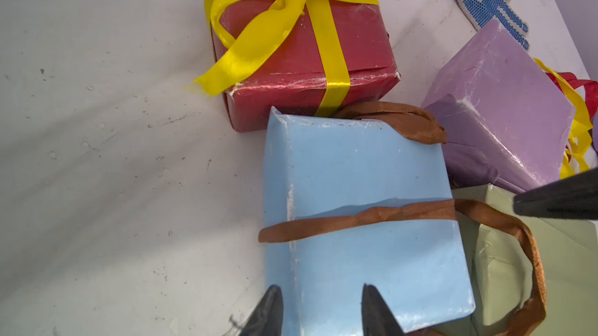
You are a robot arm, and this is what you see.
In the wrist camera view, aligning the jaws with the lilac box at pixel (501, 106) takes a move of 168 mm to the right and 36 mm up.
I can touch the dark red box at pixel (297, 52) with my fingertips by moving 20 mm to the left, 81 mm up and 115 mm forward.
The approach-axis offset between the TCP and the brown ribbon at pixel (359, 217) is 52 mm.
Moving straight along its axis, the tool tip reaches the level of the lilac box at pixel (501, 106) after 160 mm.
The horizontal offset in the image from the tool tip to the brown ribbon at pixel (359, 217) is 20 mm to the right.
